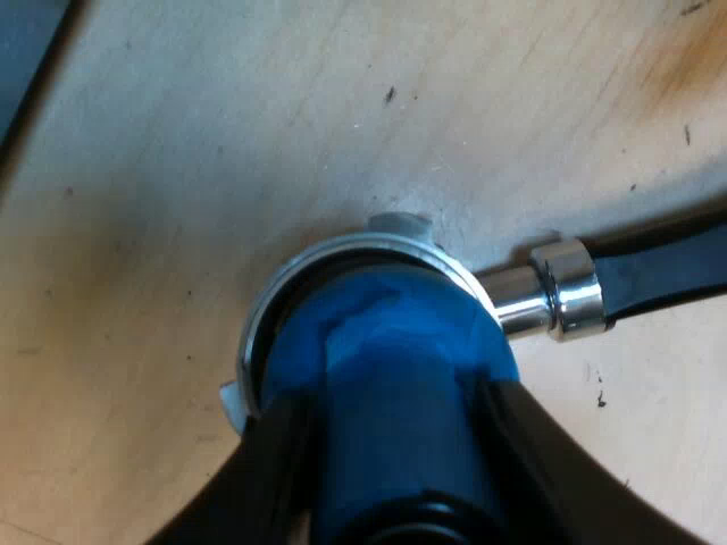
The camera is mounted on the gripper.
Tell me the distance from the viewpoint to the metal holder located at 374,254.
approximately 150 millimetres
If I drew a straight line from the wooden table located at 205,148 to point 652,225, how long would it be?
approximately 128 millimetres
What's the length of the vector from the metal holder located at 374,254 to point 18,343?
approximately 102 millimetres
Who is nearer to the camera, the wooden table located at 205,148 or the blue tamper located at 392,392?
the blue tamper
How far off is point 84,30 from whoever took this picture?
approximately 180 millimetres
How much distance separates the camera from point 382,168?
approximately 191 millimetres
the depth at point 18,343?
approximately 183 millimetres
